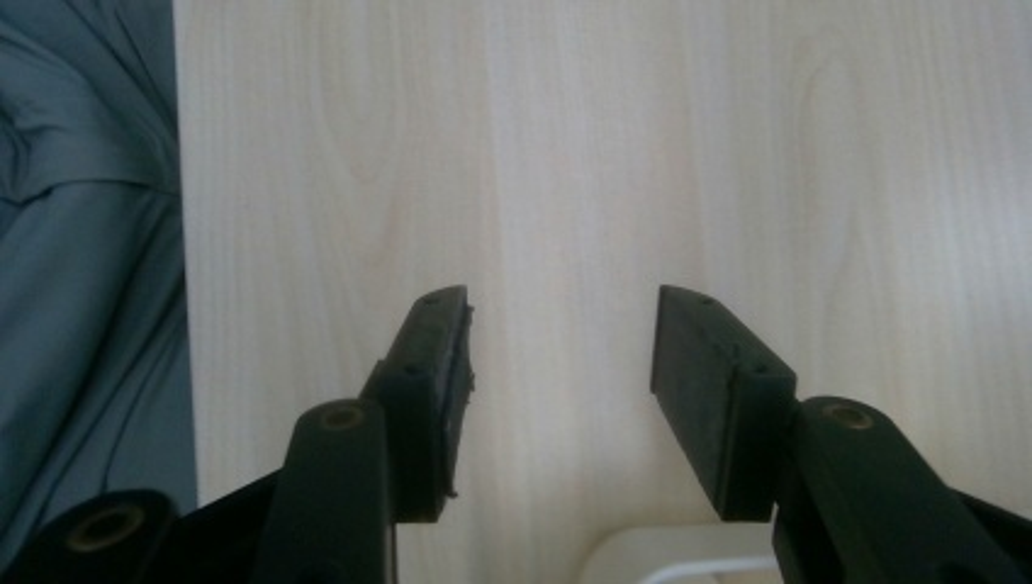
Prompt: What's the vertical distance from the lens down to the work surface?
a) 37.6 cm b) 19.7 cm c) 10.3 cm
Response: b)

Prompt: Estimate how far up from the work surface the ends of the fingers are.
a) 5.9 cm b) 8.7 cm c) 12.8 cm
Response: b)

